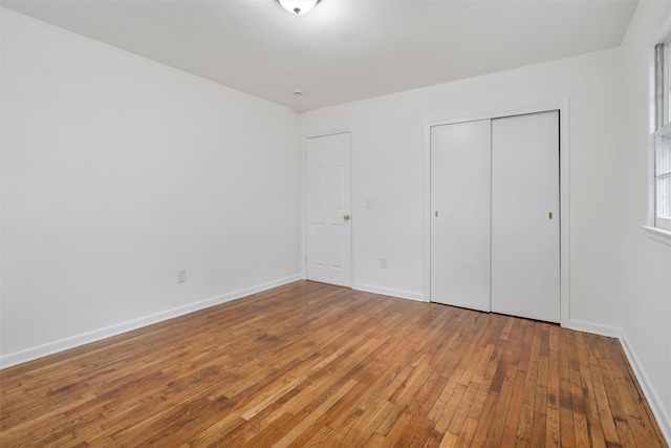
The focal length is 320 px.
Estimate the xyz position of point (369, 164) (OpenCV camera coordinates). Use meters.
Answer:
(0.43, -0.76, 4.10)

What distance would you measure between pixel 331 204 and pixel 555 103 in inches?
106

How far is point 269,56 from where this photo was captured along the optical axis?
2.89 metres

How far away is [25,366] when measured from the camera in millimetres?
2262

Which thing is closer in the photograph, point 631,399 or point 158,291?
point 631,399

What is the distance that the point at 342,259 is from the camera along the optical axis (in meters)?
4.41

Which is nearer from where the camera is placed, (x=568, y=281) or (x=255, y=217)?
(x=568, y=281)

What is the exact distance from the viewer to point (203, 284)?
11.5ft

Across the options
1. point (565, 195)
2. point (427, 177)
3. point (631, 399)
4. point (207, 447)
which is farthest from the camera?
point (427, 177)

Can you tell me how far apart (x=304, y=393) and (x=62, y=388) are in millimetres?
1509

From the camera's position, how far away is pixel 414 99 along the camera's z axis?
373 centimetres

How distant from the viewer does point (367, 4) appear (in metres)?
2.14

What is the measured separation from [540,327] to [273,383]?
244 cm

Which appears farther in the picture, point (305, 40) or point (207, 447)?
point (305, 40)

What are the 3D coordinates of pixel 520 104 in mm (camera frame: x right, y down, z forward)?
(1790, -1156, 3115)

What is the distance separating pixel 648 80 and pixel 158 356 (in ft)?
12.3

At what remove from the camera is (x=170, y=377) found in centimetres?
212

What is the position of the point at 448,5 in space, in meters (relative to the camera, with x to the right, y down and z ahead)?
(0.75, -1.45, 2.15)

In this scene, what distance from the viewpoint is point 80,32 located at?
252 centimetres

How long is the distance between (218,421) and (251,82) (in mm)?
3198

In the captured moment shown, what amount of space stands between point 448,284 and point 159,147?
3305 millimetres

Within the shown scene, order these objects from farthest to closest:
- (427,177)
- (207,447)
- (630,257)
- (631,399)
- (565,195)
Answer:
(427,177), (565,195), (630,257), (631,399), (207,447)

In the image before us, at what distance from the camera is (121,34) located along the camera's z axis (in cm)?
254
